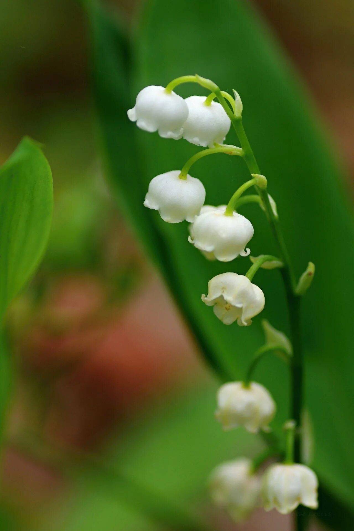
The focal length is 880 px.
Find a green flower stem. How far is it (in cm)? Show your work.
Location: (284, 271)
Edge pixels: (217, 89), (300, 462)
Span in pixels = sqrt((300 - 217)^2 + (462 - 89)^2) = 382 px
Physical span ≈ 5.3 cm
Distance from the camera = focal length * physical span / span in pixels = 880 * 5.3 / 382 = 12.2 cm
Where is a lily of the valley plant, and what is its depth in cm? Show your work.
Location: (236, 291)
Edge pixels: (188, 78), (296, 527)
Span in pixels = sqrt((296 - 188)^2 + (527 - 78)^2) = 462 px
Physical span ≈ 6.1 cm
Distance from the camera = focal length * physical span / span in pixels = 880 * 6.1 / 462 = 11.6 cm
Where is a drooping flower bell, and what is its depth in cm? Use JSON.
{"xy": [222, 233], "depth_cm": 11.0}
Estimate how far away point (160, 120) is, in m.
0.110
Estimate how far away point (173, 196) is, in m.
0.112
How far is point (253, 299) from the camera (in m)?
0.113
